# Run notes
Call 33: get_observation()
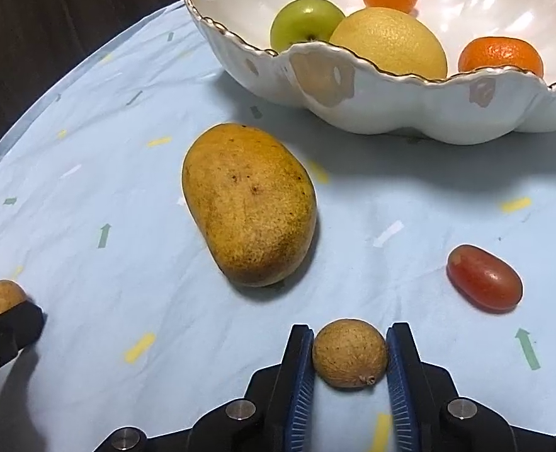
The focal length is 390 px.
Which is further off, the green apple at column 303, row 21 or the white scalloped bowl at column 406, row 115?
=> the green apple
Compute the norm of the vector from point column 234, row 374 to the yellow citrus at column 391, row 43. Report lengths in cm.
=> 14.9 cm
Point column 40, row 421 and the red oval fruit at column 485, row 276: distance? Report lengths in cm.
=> 17.9 cm
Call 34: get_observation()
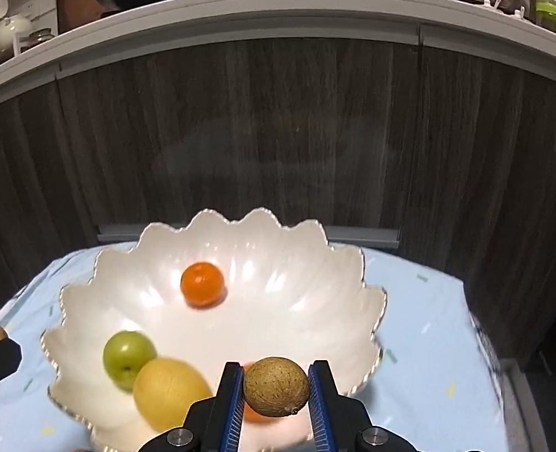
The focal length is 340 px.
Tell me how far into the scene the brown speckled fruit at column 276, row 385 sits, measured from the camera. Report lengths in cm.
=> 10.2 cm
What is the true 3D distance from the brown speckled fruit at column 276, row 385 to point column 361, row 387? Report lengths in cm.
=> 10.9 cm
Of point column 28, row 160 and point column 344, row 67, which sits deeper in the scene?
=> point column 28, row 160
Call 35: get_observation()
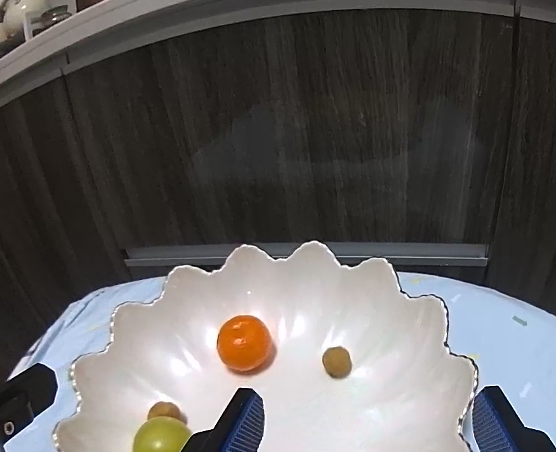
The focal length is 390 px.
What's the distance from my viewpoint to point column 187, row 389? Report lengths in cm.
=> 29.8 cm
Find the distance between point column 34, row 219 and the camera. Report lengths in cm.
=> 64.9 cm
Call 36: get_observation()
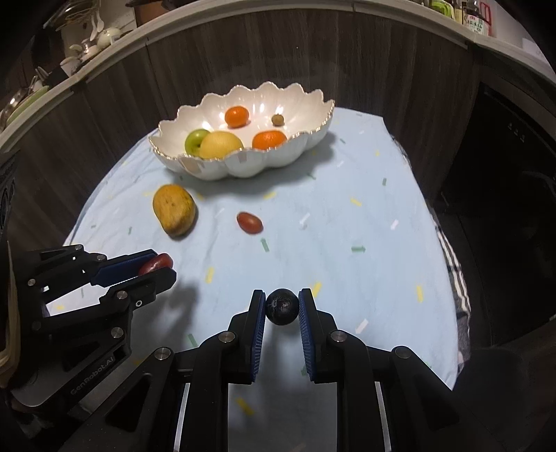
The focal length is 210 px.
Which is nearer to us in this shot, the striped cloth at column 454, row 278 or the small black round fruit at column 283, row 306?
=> the small black round fruit
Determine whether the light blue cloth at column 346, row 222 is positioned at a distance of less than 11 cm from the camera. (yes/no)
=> no
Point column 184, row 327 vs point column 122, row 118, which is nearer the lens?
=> point column 184, row 327
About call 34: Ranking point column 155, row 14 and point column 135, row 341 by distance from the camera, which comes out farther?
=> point column 155, row 14
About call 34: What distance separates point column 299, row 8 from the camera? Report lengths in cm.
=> 38.7 cm
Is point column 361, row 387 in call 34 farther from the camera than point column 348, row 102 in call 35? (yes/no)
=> no
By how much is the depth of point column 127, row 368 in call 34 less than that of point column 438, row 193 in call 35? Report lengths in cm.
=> 22.4 cm
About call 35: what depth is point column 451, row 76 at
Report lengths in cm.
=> 37.9 cm
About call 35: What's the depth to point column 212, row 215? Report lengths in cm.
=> 55.4 cm
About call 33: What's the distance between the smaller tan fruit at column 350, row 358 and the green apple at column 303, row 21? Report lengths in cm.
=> 17.7 cm
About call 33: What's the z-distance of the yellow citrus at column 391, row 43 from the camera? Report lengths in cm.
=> 15.5 cm
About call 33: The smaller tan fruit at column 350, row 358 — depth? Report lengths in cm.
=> 10.6 cm
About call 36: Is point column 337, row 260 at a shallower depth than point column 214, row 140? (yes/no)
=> yes
